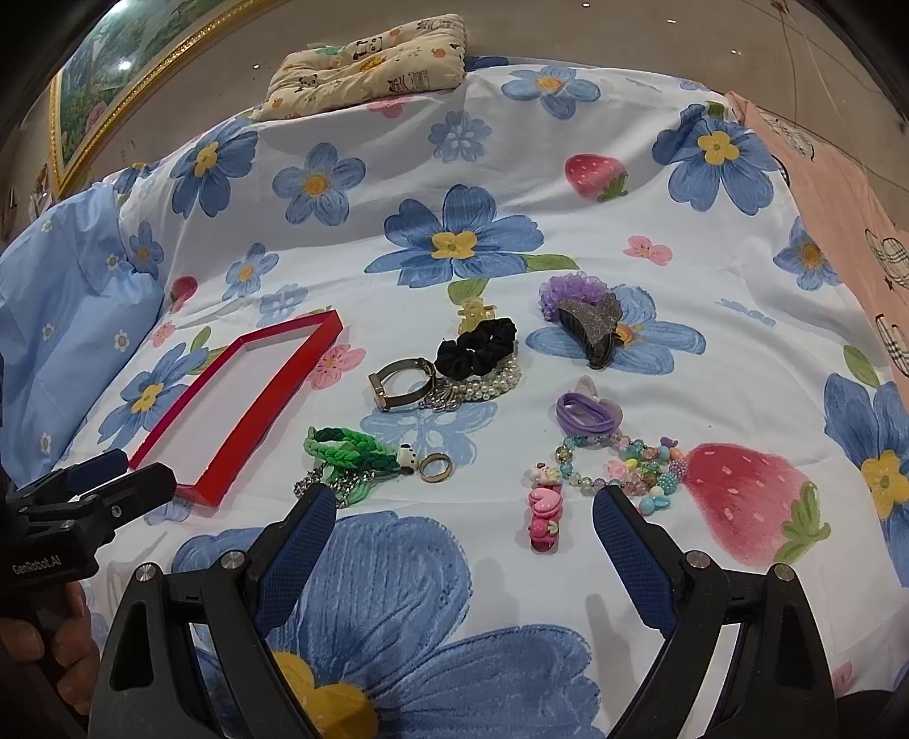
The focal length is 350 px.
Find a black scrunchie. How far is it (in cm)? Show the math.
Pixel: (478, 350)
Opposite edges: (438, 371), (516, 330)
Span in the image = √((516 - 438)² + (371 - 330)²) = 88 px
True span ≈ 7.9 cm
Distance = focal length × true span / span in the image = 350 × 7.9 / 88 = 31.4 cm
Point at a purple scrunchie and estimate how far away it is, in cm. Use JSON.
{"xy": [604, 419], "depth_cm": 22.7}
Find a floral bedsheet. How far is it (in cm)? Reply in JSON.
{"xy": [390, 214], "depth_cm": 56.2}
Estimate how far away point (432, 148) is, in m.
0.519
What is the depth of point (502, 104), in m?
0.470
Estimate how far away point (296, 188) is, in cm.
52.6
